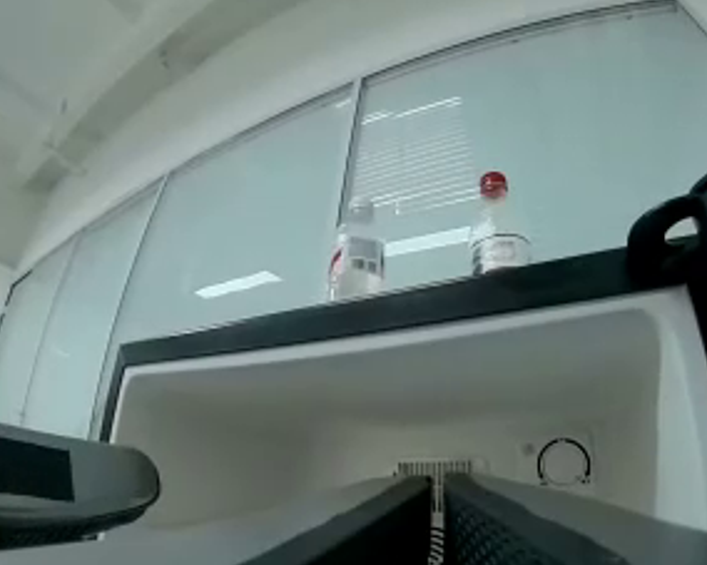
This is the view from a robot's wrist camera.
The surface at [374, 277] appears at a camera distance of 40 cm.
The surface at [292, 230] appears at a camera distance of 104 cm.
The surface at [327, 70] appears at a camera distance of 136 cm.
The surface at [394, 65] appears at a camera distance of 115 cm.
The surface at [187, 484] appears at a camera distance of 30 cm.
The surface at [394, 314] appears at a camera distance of 18 cm.
